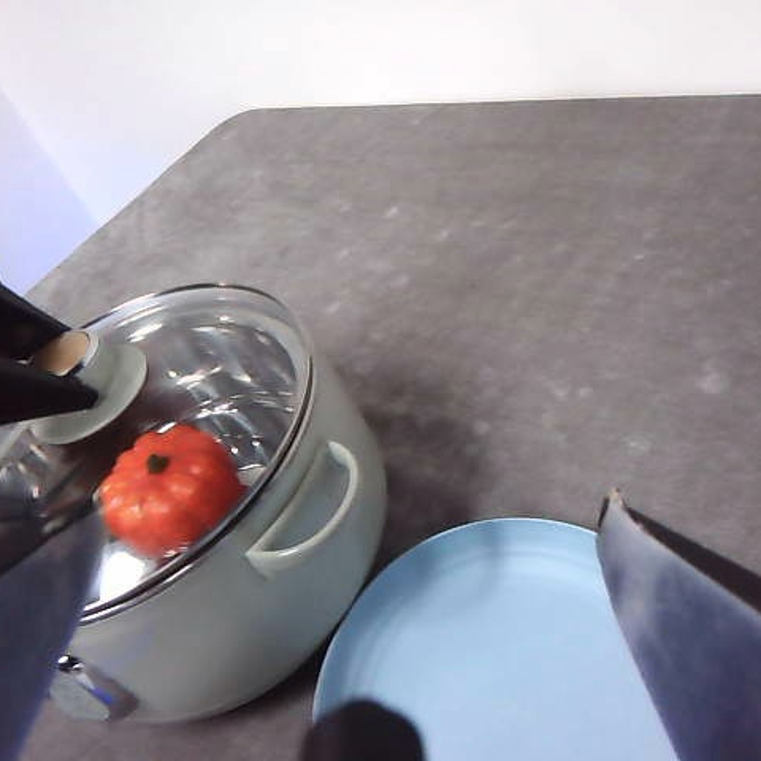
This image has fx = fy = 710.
How far to the left or right of where the gripper is pointing is the blue plate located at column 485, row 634? Report lengths in centimeters.
Around 7.4 cm right.

How much more must the gripper move forward for its fingers to be level with the blue plate? Report lengths in centimeters.
About 19.8 cm, forward only.

In the wrist camera, up or down from the end effector centerline, how far is the blue plate? Report lengths in centimeters.
Shift 20.0 cm down to line up.

